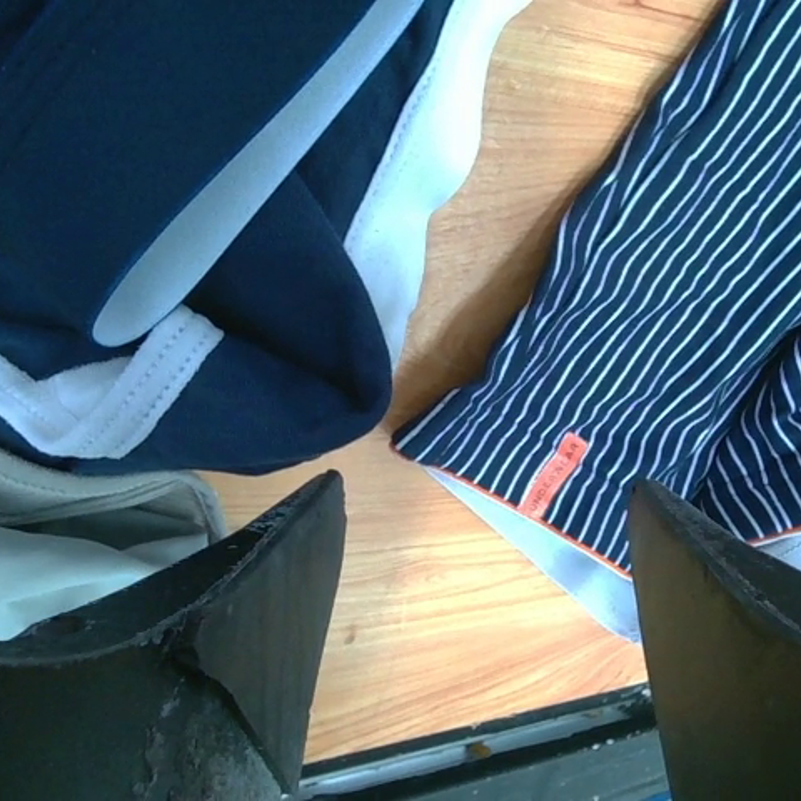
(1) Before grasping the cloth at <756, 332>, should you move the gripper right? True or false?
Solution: true
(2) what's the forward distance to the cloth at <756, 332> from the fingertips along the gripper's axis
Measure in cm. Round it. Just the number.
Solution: 8
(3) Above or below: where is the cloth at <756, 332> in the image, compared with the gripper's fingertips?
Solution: above
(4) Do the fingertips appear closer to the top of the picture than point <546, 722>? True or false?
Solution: true
